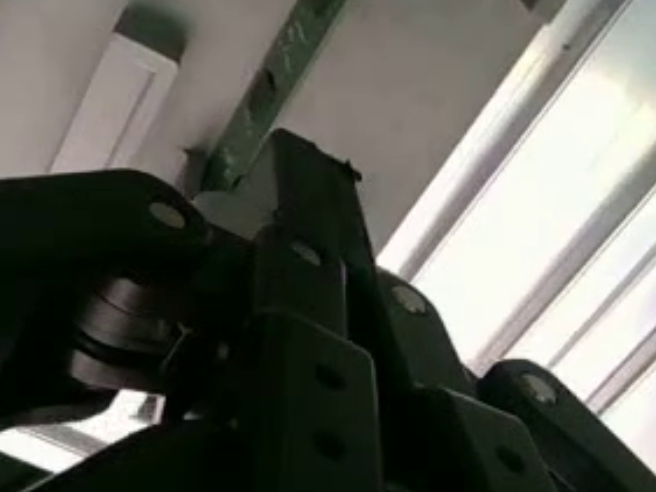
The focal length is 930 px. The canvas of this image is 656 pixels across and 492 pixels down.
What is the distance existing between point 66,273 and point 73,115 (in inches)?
5.48

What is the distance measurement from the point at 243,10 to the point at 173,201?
0.110m

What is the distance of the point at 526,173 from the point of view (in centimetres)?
25.5

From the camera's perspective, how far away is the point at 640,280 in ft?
0.902

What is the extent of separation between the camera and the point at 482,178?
0.255 metres

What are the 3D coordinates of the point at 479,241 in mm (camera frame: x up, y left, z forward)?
(1, -42, 266)

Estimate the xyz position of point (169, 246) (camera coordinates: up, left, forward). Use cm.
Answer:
(0.0, 1.9, 11.0)

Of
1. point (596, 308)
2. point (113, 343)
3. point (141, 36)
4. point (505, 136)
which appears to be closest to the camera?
point (113, 343)

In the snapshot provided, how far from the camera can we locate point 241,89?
0.229m

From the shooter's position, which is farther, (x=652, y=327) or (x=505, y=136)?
(x=652, y=327)

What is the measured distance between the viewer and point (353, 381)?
98 millimetres

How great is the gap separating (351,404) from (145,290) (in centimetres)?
3.0

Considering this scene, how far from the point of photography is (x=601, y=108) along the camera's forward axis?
246 millimetres

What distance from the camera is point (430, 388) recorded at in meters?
0.110

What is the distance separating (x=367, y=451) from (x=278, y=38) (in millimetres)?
151

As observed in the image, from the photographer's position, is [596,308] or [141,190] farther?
[596,308]

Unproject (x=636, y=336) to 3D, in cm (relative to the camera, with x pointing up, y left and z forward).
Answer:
(-2.7, -9.1, 28.5)

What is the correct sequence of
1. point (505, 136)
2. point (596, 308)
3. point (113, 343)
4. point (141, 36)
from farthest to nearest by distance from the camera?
1. point (596, 308)
2. point (505, 136)
3. point (141, 36)
4. point (113, 343)

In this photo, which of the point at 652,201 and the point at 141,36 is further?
the point at 652,201

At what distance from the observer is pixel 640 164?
25.5 centimetres

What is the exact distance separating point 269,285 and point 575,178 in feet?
0.533

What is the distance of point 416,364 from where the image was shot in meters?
0.116

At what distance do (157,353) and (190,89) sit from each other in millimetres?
127
